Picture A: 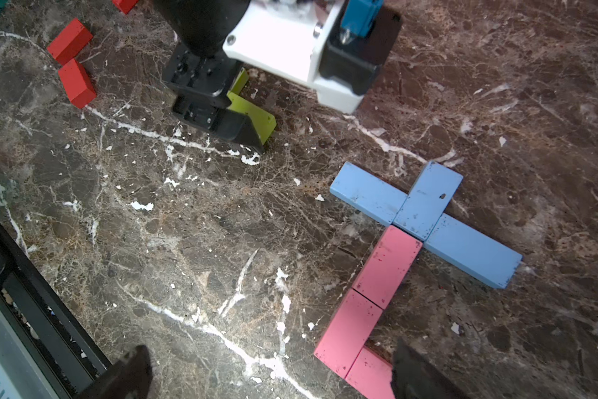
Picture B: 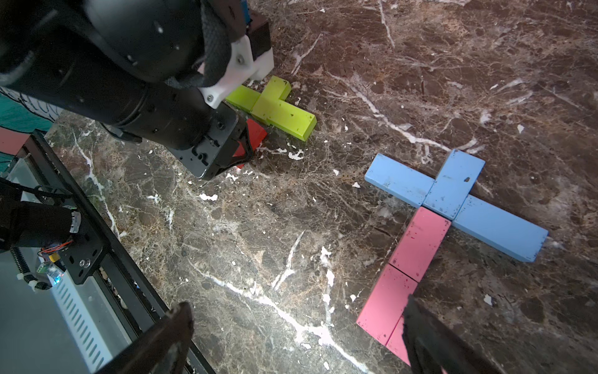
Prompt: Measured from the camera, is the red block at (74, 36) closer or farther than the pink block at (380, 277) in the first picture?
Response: farther

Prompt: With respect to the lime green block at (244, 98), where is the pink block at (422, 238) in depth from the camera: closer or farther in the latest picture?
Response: closer

